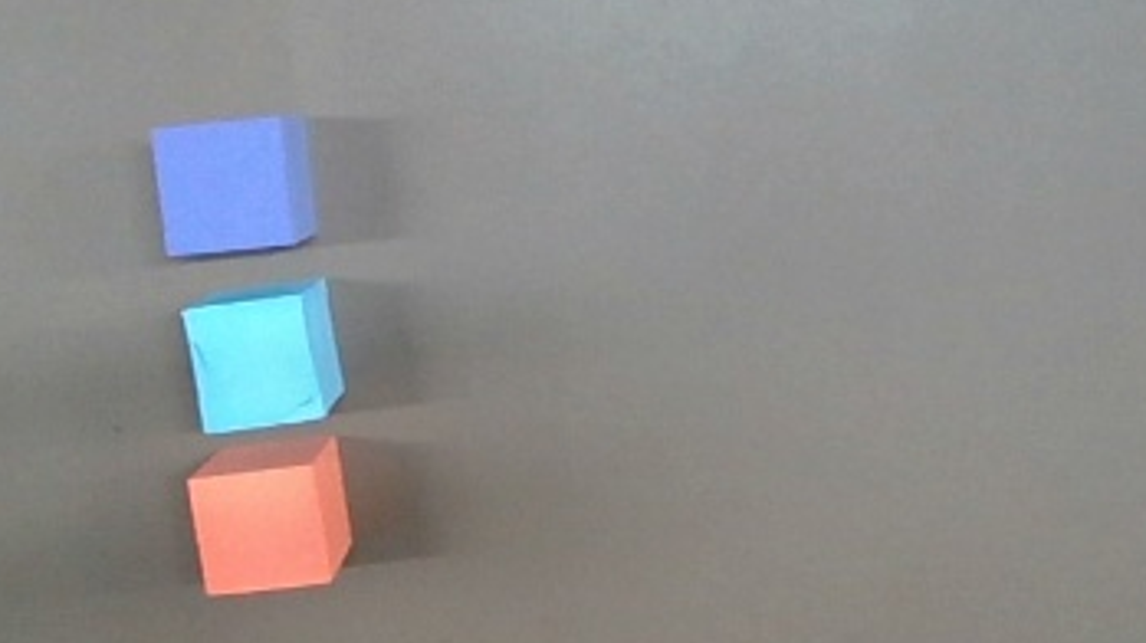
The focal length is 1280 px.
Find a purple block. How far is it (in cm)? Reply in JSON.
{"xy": [234, 188], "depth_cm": 59.0}
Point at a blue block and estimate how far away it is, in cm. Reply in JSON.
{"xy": [261, 359], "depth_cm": 60.1}
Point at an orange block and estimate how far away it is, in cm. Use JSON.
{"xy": [267, 516], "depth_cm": 61.3}
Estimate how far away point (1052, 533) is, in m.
0.671
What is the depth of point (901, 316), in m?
0.655
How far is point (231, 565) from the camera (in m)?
0.617
